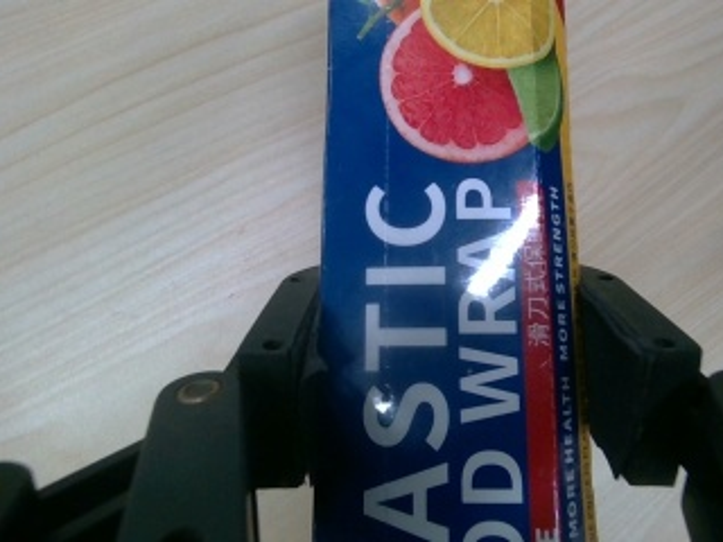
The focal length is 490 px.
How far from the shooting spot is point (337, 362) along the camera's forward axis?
0.250ft

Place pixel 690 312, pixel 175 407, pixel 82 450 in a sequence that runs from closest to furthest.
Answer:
pixel 175 407
pixel 82 450
pixel 690 312

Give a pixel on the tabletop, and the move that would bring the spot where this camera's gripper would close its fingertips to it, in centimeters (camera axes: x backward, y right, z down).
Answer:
(91, 170), offset (-9.9, -13.0, -4.9)

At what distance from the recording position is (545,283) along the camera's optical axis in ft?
0.25

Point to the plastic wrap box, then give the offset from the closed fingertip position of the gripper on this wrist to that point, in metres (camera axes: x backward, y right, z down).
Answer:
[446, 281], offset (0.036, -0.005, -0.006)

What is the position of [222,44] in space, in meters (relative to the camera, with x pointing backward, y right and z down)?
(-0.220, -0.061, -0.100)

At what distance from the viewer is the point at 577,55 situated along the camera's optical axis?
0.23 meters

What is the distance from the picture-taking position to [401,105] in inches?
3.27

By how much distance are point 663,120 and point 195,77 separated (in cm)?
22.5

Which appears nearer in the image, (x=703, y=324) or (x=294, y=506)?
(x=294, y=506)

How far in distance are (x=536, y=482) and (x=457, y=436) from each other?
0.01m

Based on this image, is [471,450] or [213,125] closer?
[471,450]

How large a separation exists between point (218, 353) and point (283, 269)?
44 millimetres

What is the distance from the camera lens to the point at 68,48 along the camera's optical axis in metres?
0.21

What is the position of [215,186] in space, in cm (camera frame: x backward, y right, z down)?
(-21.5, -6.2, -3.6)

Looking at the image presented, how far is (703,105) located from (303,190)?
8.21 inches

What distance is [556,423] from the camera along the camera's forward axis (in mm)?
71

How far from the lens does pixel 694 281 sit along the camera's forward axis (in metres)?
0.23

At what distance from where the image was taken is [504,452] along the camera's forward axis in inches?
2.76
